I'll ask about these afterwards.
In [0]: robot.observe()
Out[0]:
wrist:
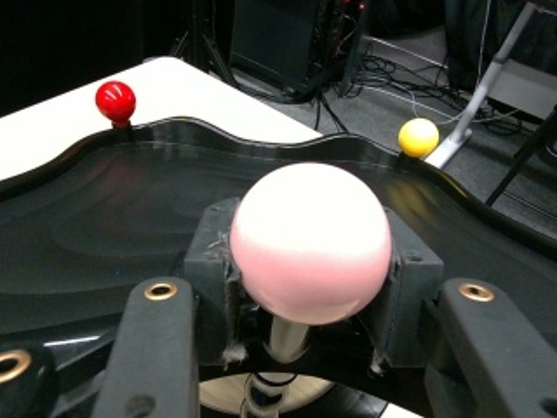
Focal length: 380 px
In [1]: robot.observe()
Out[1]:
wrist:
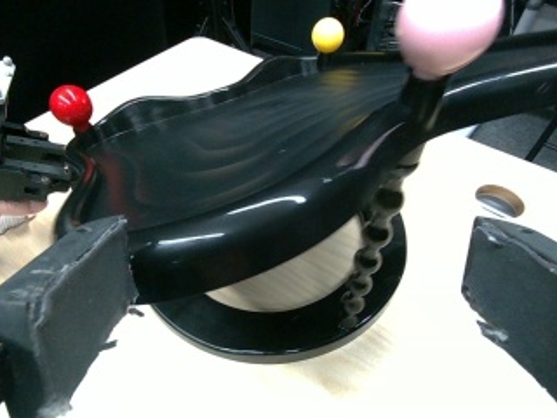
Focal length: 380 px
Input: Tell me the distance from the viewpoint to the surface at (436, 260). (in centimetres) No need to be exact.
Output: 37
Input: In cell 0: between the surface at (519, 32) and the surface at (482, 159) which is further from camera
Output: surface at (482, 159)
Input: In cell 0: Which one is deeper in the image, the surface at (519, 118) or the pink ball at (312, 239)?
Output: surface at (519, 118)
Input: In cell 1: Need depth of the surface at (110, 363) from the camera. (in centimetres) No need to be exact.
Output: 30
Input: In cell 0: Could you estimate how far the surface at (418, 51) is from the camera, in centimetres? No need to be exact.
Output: 206
